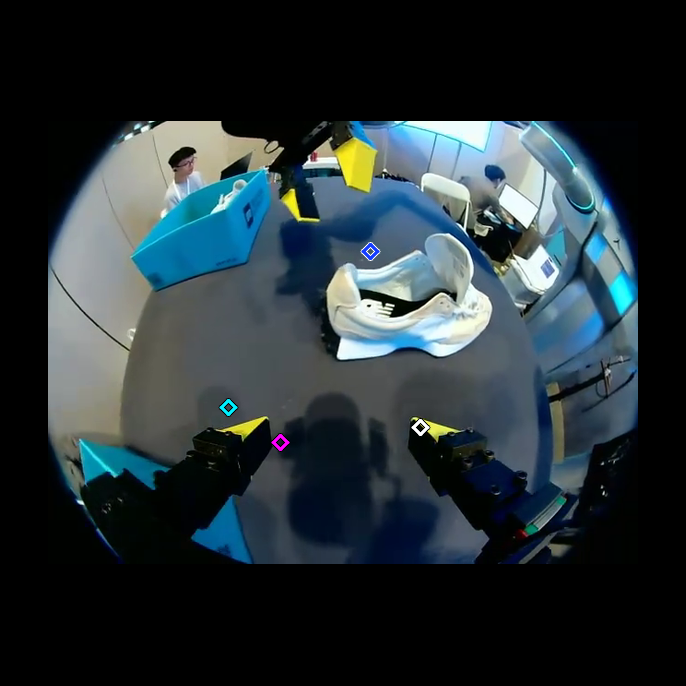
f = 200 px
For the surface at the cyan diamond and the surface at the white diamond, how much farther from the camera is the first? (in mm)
Approximately 141 mm.
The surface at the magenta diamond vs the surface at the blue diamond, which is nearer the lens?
The surface at the magenta diamond, by the look of it.
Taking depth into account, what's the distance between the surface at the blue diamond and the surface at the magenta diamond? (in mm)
I'd say 392 mm.
